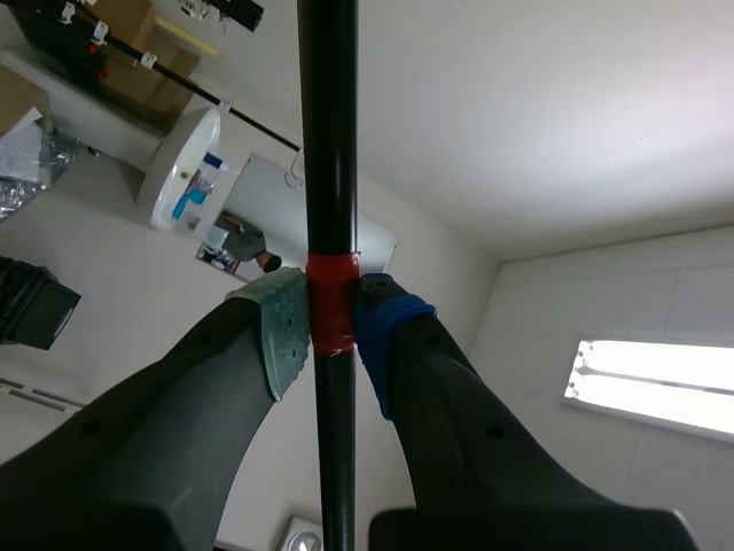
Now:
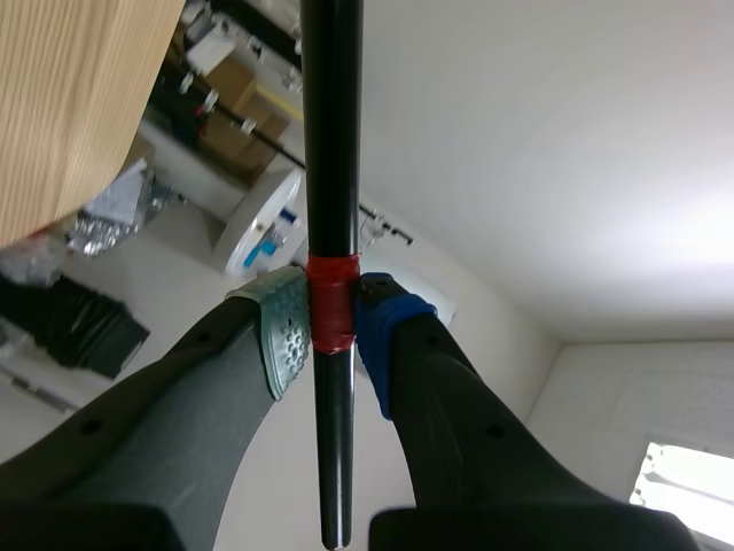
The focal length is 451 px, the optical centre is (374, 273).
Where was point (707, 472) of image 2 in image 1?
[628, 358]
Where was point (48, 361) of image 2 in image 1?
out of view
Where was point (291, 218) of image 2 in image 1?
[217, 163]
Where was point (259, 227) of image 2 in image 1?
[183, 175]
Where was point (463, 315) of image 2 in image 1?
[404, 246]
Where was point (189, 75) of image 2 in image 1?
[70, 4]
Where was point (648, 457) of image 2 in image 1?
[579, 354]
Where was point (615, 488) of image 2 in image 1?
[552, 388]
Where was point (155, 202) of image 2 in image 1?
[61, 157]
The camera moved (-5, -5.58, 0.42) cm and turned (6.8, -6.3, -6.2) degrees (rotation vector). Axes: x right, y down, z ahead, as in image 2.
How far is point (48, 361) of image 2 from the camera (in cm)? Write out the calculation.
Match in image 1: out of view, so can't triangulate
Depth by eye ≈ 194.6 cm
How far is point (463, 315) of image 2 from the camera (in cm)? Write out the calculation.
Match in image 1: (404, 246)
Lens distortion: small
Corrected for the turn = (404, 246) rotated by (-6.8, 6.3, 6.2) degrees = (454, 306)
Shift in x = 454 - 463 = -9 px, too small to triangulate
Depth by eye ≈ 260.3 cm
